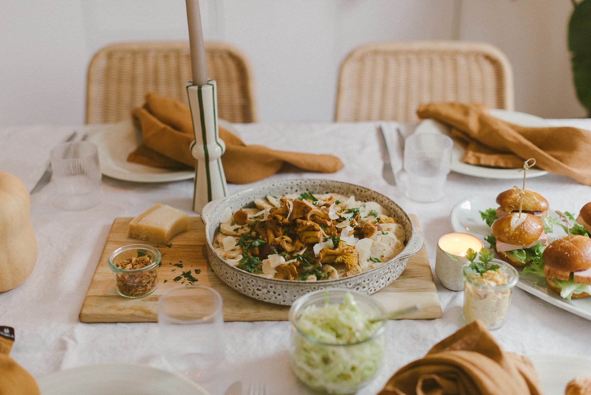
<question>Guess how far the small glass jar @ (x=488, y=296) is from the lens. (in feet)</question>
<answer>3.0 feet</answer>
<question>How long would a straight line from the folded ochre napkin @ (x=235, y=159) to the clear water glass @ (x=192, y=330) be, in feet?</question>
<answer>1.5 feet</answer>
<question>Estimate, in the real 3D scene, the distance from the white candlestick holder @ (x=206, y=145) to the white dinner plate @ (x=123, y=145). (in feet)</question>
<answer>1.0 feet</answer>
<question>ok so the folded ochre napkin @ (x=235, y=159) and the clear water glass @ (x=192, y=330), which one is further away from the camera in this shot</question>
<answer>the folded ochre napkin</answer>
